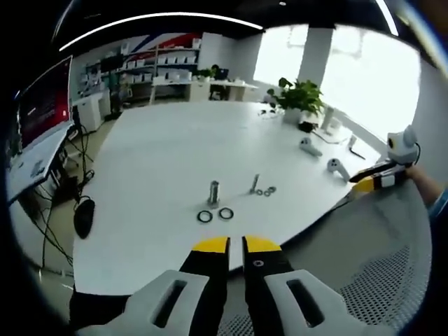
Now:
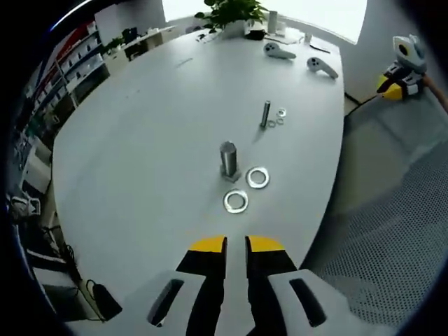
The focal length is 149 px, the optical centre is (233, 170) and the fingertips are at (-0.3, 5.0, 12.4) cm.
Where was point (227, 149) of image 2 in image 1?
[213, 183]
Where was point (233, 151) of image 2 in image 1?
[216, 186]
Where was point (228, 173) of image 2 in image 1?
[211, 201]
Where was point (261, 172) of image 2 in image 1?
[231, 211]
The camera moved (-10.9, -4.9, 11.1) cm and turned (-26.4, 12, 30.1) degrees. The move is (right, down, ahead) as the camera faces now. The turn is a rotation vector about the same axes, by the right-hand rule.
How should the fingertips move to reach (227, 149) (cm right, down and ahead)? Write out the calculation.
Same point in image 1: (213, 183)
Lens distortion: small
With the camera's turn undone = (213, 183) rotated by (26.4, -12, -30.1) degrees = (170, 132)
Shift in x = 170 - 227 = -57 px
Pixels from centre = 170 - 233 = -63 px
Depth = (focal length * move right - pixels from centre * move ahead) / shift = (149 * (-10.9) - (-63) * 11.1) / (-57) = (-1624.1 - (-699.3)) / (-57) = -924.8 / (-57) = 16.2 cm
Right of the camera = (x - centre x) * depth / focal length = (227 - 233) * 16.2 / 149 = -0.7 cm
Down from the camera = (y - centre y) * depth / focal length = (149 - 170) * 16.2 / 149 = -2.3 cm
From the fingertips = (right, down, depth) - fingertips = (-0.7, -2.3, 16.2) - (-0.3, 5.0, 12.4) = (-0.4, -7.3, 3.8) cm
Between the fingers? no
